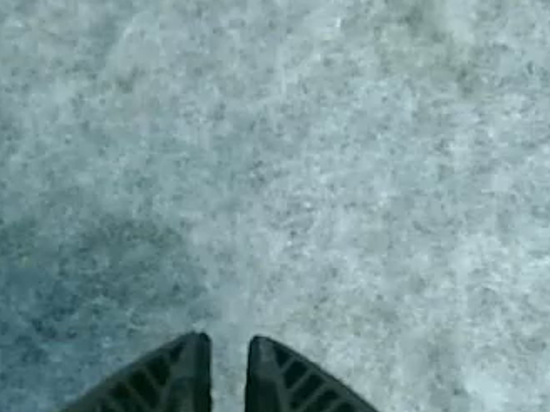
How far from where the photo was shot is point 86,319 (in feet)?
0.441

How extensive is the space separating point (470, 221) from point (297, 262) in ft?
0.116

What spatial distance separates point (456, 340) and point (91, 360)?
0.223ft

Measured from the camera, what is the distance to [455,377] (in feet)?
0.469

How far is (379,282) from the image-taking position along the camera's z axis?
0.471 ft

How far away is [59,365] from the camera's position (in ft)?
0.434

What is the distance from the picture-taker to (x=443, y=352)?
14.3cm

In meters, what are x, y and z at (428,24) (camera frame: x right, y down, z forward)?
(0.031, -0.037, 0.155)

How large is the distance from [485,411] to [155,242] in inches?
2.74

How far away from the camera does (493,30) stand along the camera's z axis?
0.157m

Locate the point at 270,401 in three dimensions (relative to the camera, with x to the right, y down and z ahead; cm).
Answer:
(-0.1, 2.8, 11.0)

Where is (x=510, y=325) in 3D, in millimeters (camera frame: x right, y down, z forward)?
(45, 23, 146)

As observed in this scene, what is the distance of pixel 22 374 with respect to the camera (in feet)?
0.430

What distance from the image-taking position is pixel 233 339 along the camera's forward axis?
13.8 centimetres

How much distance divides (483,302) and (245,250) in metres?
0.047

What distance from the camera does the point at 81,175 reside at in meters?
0.139
